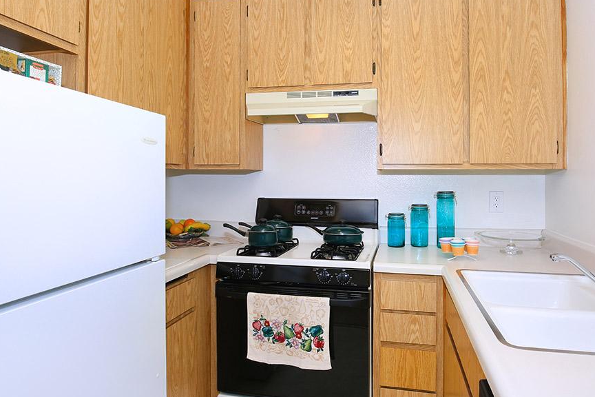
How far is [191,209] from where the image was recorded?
259cm

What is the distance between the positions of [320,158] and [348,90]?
51 centimetres

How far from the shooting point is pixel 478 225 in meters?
2.11

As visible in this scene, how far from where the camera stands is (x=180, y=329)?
1.75m

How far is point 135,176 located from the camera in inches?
45.6

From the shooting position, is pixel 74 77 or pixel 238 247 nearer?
pixel 74 77

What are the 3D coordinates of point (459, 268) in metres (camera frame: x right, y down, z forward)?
(0.70, 0.30, 1.52)

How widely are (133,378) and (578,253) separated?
1.80 metres

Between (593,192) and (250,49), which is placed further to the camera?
(250,49)

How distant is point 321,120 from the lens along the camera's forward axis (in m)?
2.24

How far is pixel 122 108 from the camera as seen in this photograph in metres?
1.11

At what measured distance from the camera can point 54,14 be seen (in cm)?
143

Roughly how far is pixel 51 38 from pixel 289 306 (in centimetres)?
140

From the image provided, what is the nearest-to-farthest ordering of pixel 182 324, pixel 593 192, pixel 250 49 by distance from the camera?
pixel 593 192
pixel 182 324
pixel 250 49

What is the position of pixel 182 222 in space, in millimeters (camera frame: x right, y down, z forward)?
(-707, 155, 2389)

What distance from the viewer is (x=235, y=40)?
2166 mm

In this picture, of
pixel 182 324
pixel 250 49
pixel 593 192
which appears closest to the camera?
pixel 593 192

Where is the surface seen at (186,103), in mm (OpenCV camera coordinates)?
(-636, -553, 2236)

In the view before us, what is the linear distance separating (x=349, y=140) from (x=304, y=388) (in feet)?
4.61

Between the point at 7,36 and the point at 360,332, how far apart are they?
1796 mm

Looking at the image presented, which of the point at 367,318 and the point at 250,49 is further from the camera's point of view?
the point at 250,49

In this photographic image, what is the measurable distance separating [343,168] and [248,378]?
128 cm

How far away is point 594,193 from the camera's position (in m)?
1.42
